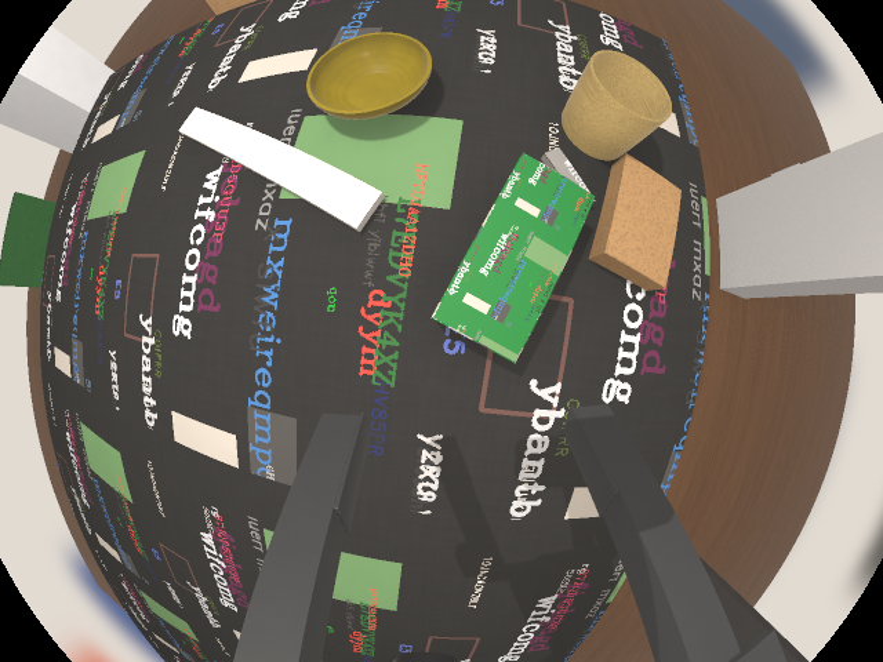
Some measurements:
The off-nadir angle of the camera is 2 deg.
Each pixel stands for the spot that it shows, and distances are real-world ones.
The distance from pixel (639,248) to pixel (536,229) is 0.087 metres.
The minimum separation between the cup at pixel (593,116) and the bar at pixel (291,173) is 0.160 metres.
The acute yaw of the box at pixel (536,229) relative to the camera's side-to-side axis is 61 deg.
